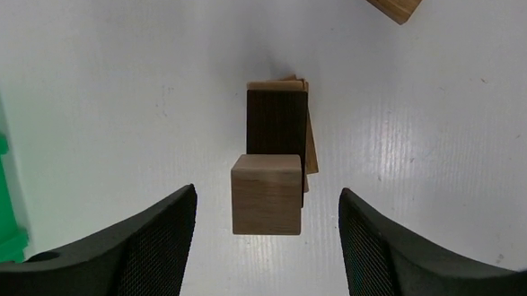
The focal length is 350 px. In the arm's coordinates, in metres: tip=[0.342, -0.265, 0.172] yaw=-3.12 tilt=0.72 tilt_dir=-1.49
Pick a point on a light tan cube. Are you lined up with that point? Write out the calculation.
Light tan cube: pixel (266, 180)
Spot straight below the gripper: (265, 193)
Gap right in the picture ≈ 0.000 m
Gap up in the picture ≈ 0.005 m
Picture right, in the arm's axes = (cos(yaw), sin(yaw)) = (cos(-3.12), sin(-3.12)) = (-1.000, -0.022)
Picture up, in the arm's axes = (-sin(yaw), cos(yaw)) = (0.022, -1.000)
Move = gap right * picture right + gap up * picture up = 0.000 * (-1.000, -0.022) + 0.005 * (0.022, -1.000) = (0.000, -0.005) m
Target = tip + move = (0.342, -0.265) + (0.000, -0.005) = (0.342, -0.270) m
Distance to move = sqrt(0.000^2 + (-0.005)^2) = 0.005 m
Lined up (within 0.02 m)? 0.005 < 0.02, so yes
